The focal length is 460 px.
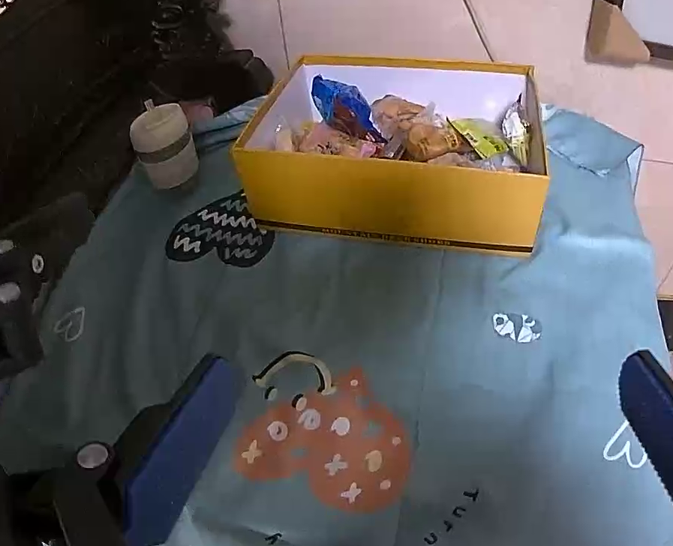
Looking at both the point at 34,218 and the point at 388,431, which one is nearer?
the point at 34,218

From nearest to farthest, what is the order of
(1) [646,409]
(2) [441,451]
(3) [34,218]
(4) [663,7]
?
(1) [646,409] → (3) [34,218] → (2) [441,451] → (4) [663,7]

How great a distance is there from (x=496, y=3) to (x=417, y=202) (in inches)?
13.50

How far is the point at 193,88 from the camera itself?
0.695 meters

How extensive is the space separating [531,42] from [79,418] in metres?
0.753

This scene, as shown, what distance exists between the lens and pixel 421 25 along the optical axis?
595mm

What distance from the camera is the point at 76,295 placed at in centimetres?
51.2

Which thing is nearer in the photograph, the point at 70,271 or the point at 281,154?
the point at 281,154

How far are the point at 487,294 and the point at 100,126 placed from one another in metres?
0.565

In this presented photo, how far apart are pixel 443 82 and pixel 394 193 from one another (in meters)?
0.222

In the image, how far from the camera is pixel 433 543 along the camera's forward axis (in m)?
0.313

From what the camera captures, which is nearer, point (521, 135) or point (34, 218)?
point (34, 218)

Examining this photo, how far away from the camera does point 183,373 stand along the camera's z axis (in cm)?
44.6

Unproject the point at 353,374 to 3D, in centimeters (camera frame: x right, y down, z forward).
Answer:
(1.3, 9.4, 42.1)

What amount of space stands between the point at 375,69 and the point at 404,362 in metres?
0.387

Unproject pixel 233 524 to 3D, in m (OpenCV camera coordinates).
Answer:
(-0.096, 0.212, 0.344)

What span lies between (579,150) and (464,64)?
205mm

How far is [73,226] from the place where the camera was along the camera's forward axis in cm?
14.0

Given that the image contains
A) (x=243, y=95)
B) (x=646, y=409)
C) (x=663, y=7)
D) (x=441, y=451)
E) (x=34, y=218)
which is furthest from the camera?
(x=243, y=95)

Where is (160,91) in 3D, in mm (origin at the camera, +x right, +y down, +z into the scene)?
(-300, -282, 673)

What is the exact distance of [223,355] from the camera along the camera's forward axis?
0.455 metres

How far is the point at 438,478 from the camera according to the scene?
1.130 ft

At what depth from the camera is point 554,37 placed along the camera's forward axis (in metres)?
0.544
